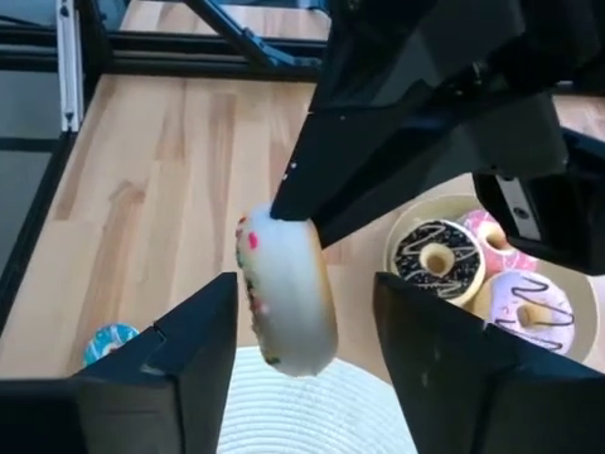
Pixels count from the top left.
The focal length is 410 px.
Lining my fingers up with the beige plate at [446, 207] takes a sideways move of 17.1 centimeters to the right.
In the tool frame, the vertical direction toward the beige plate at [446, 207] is down.
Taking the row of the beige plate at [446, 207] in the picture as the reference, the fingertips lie below it.
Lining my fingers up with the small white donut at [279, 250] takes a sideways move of 1.0 centimeters to the left.
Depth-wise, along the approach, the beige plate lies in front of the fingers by 32.0 centimeters.
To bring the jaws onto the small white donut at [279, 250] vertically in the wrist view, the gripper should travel 1.7 centimeters up.
